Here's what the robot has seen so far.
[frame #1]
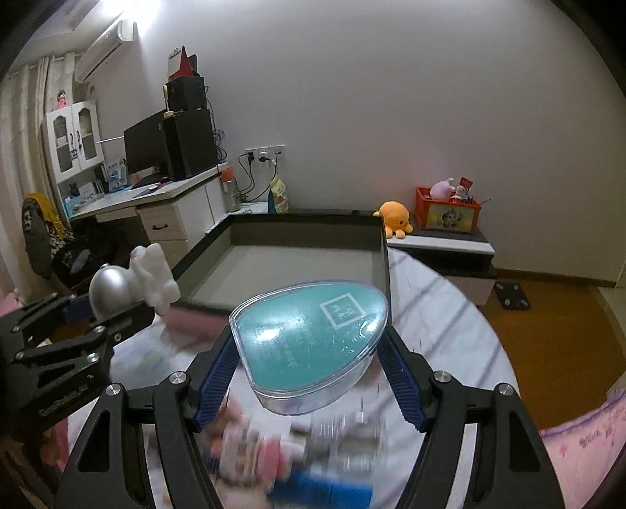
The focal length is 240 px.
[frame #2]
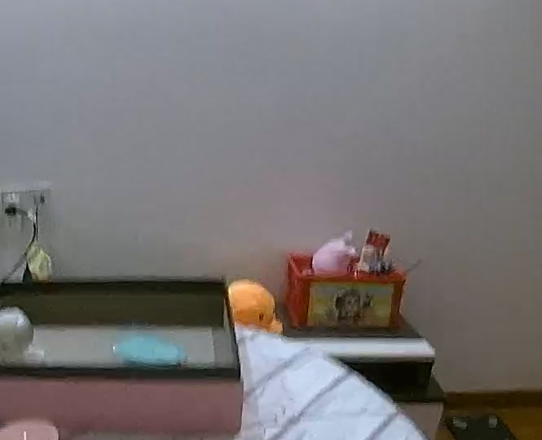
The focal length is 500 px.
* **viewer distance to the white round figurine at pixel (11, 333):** 0.393 meters.
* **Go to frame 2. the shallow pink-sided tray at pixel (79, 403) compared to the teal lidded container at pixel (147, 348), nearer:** The shallow pink-sided tray.
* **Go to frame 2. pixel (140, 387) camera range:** 0.353 meters.
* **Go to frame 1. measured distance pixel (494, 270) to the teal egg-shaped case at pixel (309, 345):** 1.264 meters.
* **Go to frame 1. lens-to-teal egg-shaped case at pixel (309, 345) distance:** 0.088 meters.
